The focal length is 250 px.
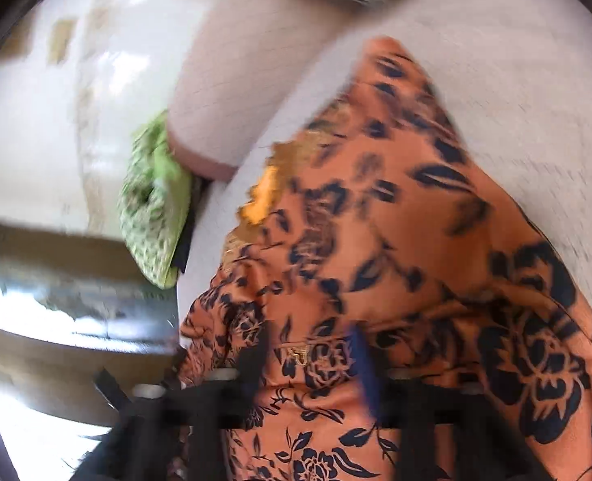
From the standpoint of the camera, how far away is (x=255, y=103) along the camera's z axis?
1.317 ft

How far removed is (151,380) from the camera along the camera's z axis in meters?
0.937

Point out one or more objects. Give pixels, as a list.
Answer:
- garment (405, 238)
- glossy white floor (40, 136)

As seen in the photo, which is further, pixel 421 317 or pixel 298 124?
pixel 298 124

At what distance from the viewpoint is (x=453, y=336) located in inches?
3.48

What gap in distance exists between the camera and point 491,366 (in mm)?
68

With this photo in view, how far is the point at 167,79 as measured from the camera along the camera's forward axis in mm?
577

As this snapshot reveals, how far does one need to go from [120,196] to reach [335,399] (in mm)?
630

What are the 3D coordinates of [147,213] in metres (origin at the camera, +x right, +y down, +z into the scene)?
(-0.331, -0.067, 0.486)

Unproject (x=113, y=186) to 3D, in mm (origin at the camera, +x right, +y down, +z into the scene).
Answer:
(-847, -269, 917)

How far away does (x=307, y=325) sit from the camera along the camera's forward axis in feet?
0.596

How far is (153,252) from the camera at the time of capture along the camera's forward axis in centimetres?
62.6

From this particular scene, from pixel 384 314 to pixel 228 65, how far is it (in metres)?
0.438

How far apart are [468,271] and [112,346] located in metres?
1.375

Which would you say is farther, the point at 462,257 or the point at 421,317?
the point at 421,317

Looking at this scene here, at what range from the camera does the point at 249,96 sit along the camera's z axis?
38.9 centimetres

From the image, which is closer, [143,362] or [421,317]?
[421,317]

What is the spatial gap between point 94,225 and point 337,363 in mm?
1506
